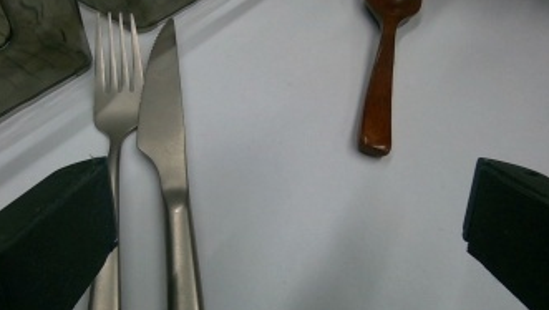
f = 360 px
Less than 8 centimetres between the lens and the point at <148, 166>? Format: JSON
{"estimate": false}
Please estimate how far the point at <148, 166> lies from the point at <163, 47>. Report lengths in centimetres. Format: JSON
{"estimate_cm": 7.9}
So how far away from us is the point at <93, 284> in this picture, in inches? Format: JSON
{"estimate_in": 4.7}
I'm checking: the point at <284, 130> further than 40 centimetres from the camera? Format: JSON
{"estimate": false}
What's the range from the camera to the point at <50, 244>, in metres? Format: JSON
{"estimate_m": 0.065}
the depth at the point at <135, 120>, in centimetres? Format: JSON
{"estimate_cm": 16.6}
